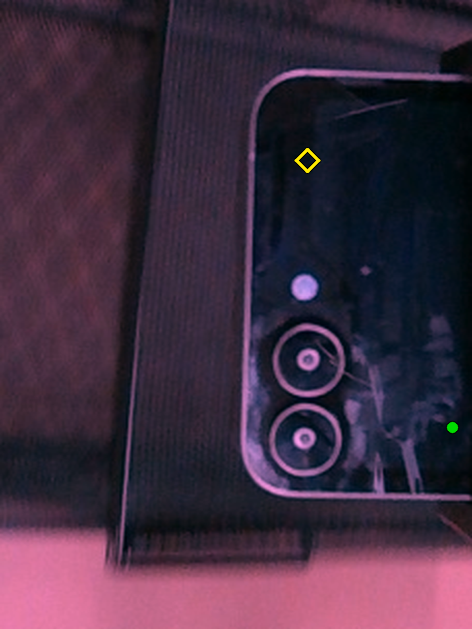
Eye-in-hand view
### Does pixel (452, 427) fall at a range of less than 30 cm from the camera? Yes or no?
Yes.

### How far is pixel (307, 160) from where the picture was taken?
14.0 cm.

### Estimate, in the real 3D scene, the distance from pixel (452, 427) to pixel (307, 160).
5.3 cm.

